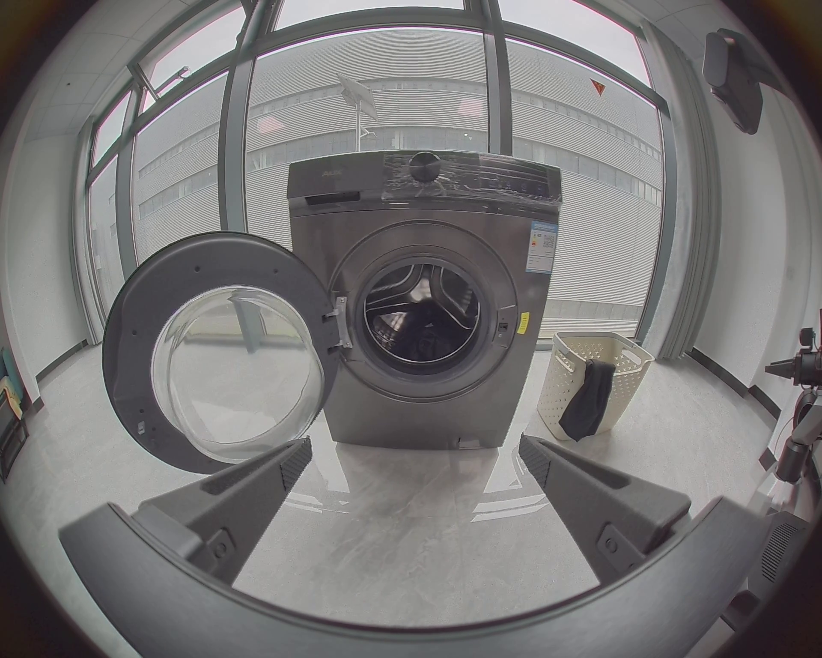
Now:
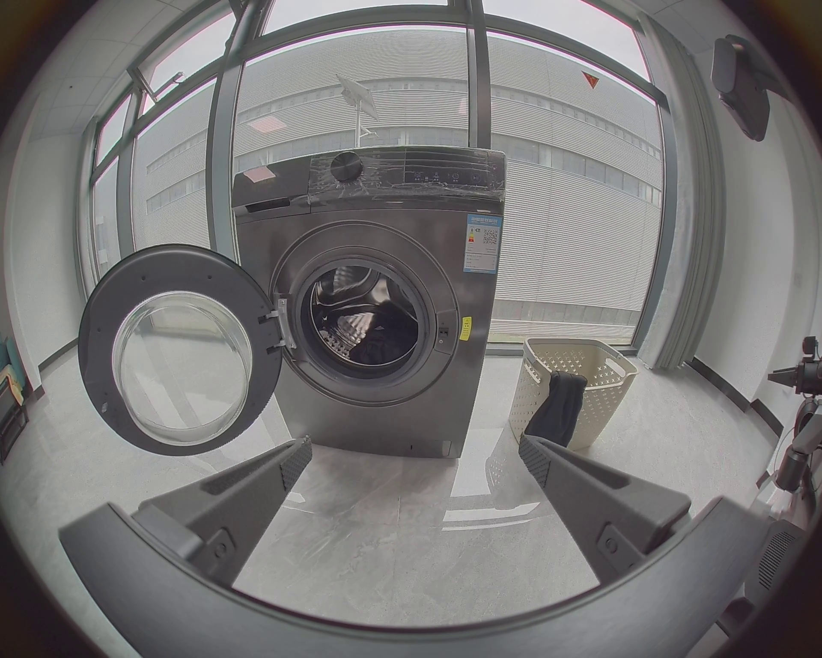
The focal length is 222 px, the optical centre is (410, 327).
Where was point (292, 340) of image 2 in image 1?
[348, 339]
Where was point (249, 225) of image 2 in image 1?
[307, 219]
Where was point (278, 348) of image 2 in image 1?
[337, 347]
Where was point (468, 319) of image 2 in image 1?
[526, 314]
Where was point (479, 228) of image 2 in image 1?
[540, 234]
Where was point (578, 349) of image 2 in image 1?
[597, 341]
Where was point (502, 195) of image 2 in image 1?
[560, 206]
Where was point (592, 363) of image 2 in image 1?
[609, 354]
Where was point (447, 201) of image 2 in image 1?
[515, 208]
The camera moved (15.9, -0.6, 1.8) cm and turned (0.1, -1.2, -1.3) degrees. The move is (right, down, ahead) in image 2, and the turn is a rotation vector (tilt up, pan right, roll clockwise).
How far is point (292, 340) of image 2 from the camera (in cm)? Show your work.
In image 1: (348, 339)
Lens distortion: too large to triangulate
Depth by eye ≈ 52.4 cm
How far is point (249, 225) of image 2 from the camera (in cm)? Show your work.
In image 1: (307, 219)
Lens distortion: too large to triangulate
Depth by eye ≈ 40.6 cm
